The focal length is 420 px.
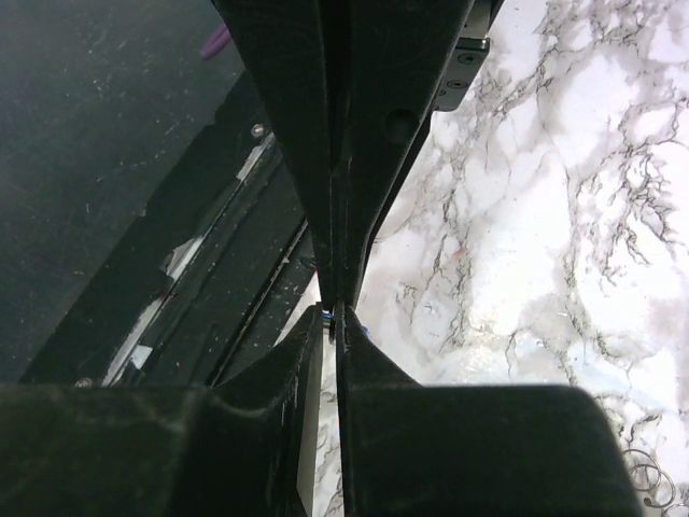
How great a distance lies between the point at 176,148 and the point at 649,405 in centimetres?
40.6

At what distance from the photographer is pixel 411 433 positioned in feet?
0.105

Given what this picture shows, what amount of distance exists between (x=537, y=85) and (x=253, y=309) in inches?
12.30

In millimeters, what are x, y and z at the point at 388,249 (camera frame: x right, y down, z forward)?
(31, -9, 322)

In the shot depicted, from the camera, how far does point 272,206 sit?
13.47 inches

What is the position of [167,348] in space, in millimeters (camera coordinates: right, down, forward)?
(-130, 63, 303)

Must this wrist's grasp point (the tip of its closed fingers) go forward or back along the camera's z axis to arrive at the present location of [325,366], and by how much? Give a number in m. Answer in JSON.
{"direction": "forward", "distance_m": 0.141}

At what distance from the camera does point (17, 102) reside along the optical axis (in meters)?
0.398

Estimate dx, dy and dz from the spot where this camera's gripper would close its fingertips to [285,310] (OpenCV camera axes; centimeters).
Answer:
(-3.9, 1.7, 16.2)

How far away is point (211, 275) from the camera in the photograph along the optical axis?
322 mm

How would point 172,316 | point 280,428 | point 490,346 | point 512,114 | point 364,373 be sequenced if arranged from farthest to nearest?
1. point 512,114
2. point 172,316
3. point 490,346
4. point 364,373
5. point 280,428

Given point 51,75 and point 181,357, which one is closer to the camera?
point 181,357

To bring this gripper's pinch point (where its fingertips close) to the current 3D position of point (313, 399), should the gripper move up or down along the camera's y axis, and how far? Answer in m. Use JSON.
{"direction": "down", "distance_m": 0.019}

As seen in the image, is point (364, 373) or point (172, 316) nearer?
point (364, 373)

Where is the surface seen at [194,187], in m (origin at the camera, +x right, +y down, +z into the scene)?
(-0.127, -0.060, 0.349)

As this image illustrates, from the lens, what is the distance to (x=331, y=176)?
0.113m

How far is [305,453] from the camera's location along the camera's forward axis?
96mm

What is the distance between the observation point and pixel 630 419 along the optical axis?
10.52 inches

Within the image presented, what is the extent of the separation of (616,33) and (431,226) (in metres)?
0.271

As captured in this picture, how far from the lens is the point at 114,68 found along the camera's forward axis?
40.8 cm

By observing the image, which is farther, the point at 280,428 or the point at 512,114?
the point at 512,114

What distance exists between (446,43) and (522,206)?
277 millimetres

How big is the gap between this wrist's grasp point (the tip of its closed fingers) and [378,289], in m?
0.163

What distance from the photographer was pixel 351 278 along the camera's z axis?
0.140 m

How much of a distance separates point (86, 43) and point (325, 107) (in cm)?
45.7

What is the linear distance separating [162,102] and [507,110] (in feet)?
1.020

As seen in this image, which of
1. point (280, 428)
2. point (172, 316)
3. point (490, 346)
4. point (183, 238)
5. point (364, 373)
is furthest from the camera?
point (183, 238)
